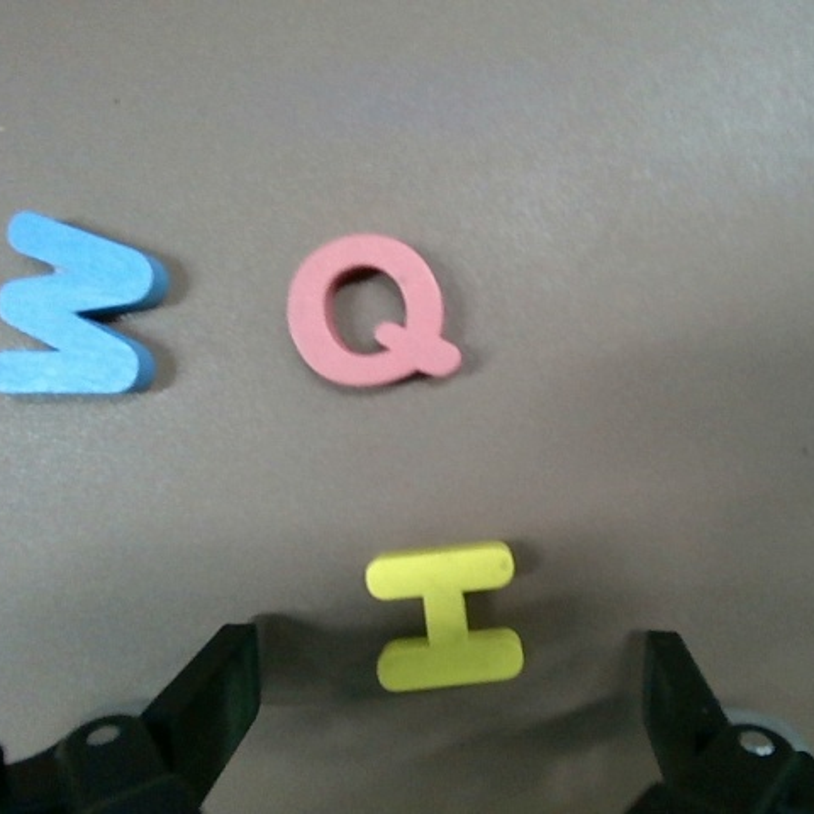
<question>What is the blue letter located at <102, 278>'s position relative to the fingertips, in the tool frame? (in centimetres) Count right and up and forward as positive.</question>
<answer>-7.1, +9.3, -2.0</answer>
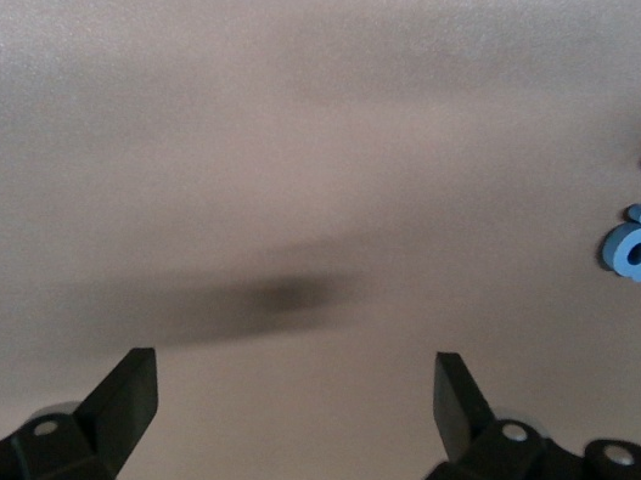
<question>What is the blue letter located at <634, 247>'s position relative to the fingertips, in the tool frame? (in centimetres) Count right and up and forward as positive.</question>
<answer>+15.3, +3.4, +5.5</answer>
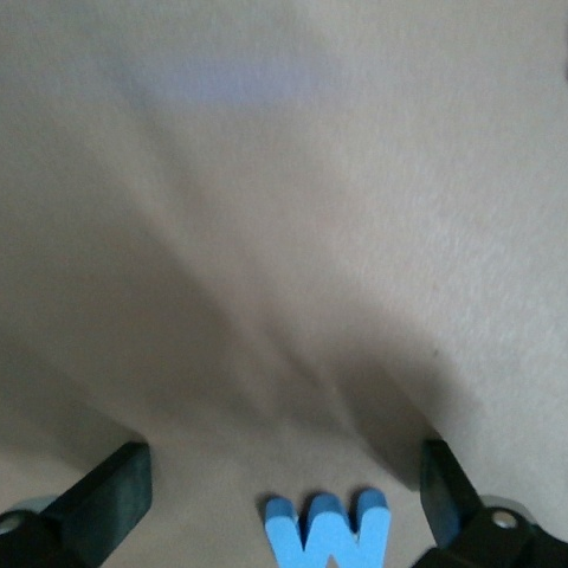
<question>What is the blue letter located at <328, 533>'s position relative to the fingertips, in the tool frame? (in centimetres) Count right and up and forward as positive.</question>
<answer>+1.4, -1.0, -2.6</answer>
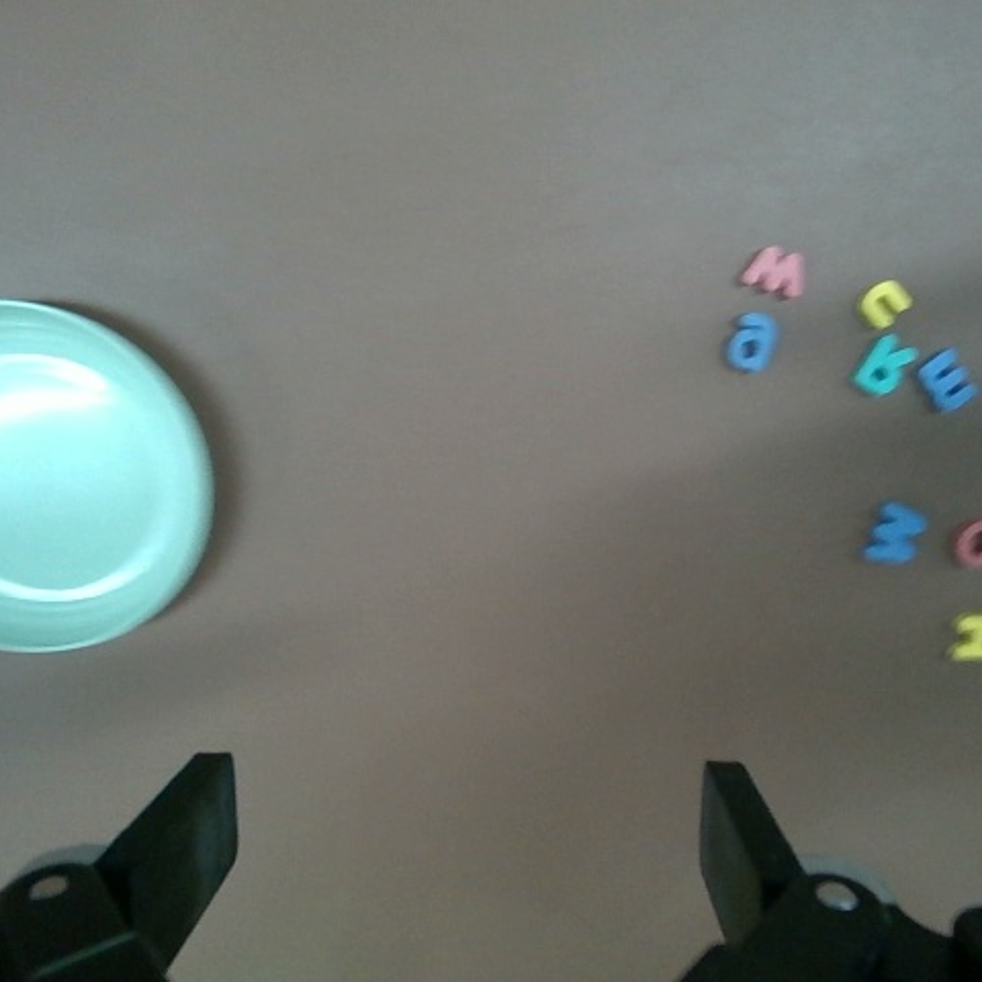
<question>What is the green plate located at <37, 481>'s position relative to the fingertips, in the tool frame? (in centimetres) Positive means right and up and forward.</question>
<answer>-27.0, +4.7, +29.8</answer>
